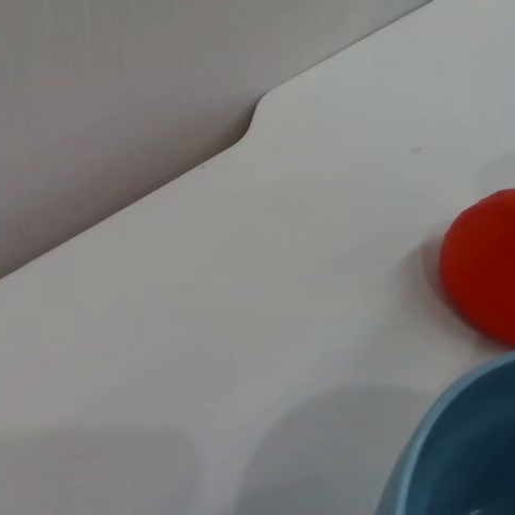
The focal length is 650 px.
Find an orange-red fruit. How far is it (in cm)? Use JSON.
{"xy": [497, 265], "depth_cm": 31.6}
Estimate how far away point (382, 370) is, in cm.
32.0
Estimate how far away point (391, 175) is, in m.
0.409
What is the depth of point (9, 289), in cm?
33.6
